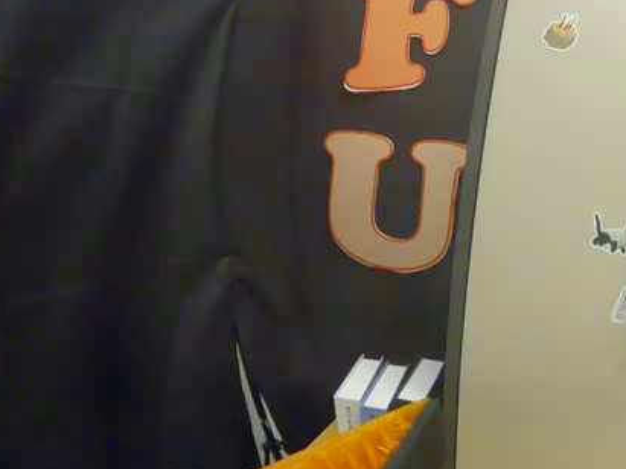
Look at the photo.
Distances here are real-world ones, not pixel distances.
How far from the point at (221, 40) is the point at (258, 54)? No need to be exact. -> 101 mm.
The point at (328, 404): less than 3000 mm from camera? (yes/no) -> Yes.
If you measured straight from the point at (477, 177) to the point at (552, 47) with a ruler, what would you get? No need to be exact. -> 178 mm.
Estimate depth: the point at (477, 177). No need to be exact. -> 481 mm.
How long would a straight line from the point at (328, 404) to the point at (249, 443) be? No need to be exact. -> 260 mm.
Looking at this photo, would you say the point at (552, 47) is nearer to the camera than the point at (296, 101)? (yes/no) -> Yes.
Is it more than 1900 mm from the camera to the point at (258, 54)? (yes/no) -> No.
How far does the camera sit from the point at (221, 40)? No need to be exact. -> 1075 mm.
